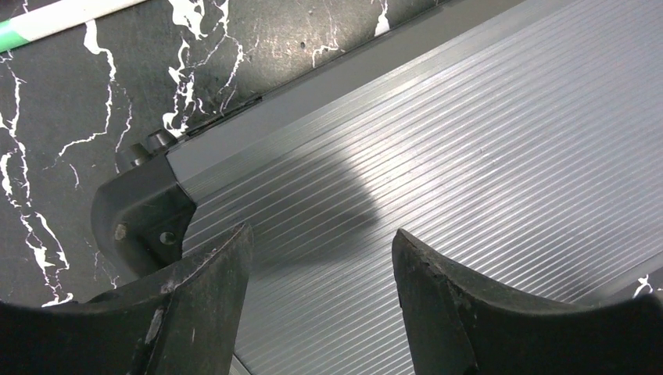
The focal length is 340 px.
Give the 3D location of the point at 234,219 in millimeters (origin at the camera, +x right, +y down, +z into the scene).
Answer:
(-39, 12, 144)

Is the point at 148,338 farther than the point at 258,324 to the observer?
No

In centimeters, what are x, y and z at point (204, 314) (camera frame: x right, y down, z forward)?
(-3.3, 3.3, 9.1)

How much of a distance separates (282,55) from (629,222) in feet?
0.760

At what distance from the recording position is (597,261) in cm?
19.8

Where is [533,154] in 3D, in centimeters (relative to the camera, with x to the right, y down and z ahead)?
(10.3, -1.8, 16.6)

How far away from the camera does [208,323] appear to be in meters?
0.094

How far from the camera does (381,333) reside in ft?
0.597

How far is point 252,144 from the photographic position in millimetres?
136

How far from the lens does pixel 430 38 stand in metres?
0.140

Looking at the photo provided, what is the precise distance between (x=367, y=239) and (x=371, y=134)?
5.0 cm

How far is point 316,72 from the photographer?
14.8 centimetres

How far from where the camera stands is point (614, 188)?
0.184 m

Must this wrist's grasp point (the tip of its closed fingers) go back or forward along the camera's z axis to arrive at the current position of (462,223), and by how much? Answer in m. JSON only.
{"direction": "forward", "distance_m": 0.020}

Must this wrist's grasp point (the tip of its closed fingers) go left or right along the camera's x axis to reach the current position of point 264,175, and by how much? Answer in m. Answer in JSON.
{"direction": "left", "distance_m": 0.023}

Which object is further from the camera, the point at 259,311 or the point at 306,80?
the point at 259,311

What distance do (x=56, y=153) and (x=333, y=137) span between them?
0.186 m

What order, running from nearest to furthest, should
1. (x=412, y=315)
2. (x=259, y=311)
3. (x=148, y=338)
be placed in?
1. (x=148, y=338)
2. (x=412, y=315)
3. (x=259, y=311)

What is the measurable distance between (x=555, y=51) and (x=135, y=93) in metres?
0.229

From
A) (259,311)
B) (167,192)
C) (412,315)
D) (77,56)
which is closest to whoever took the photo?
(412,315)

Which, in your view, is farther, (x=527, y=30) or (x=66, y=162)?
(x=66, y=162)

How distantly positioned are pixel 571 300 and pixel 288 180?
0.190m

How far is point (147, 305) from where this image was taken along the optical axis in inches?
2.45

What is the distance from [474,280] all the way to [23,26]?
0.820 feet

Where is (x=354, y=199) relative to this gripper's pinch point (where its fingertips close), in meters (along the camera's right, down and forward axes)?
(0.016, -0.014, 0.004)

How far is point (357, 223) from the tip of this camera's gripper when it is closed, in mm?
19

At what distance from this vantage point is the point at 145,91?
0.687 ft
